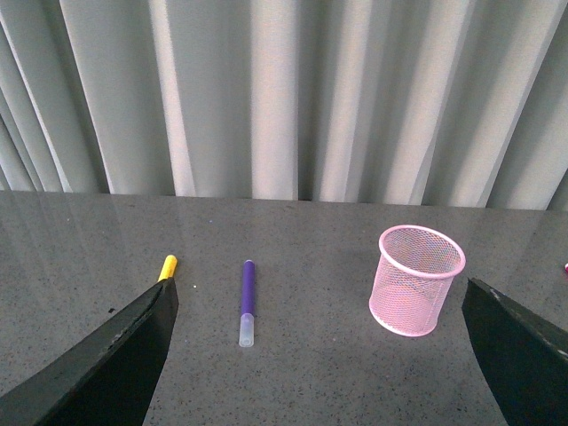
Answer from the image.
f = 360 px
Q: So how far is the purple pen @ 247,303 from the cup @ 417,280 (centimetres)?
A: 20
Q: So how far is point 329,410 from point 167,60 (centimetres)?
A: 51
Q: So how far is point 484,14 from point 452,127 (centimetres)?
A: 18
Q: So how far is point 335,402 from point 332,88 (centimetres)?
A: 45
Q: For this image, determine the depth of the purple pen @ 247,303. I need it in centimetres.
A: 43
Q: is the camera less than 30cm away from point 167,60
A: No.
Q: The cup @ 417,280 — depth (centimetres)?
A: 35
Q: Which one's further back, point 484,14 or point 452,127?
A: point 452,127
